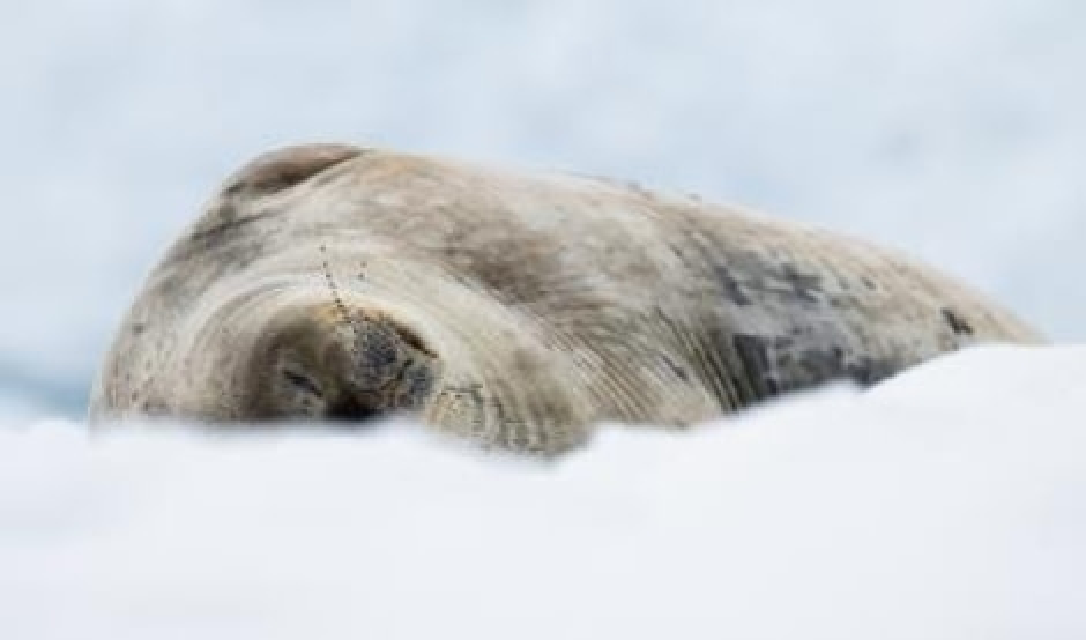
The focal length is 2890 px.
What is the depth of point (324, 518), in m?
1.929
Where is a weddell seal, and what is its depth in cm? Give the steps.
Pixel: (507, 306)
Endpoints: (132, 306), (1034, 333)
Size in the image = sqrt((1034 - 132)^2 + (333 - 306)^2) = 902 px
True size: about 130.0 cm
Depth = focal length * true size / size in the image = 2890 * 130.0 / 902 = 416.5 cm
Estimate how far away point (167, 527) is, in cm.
192.3
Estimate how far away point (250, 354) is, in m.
3.599
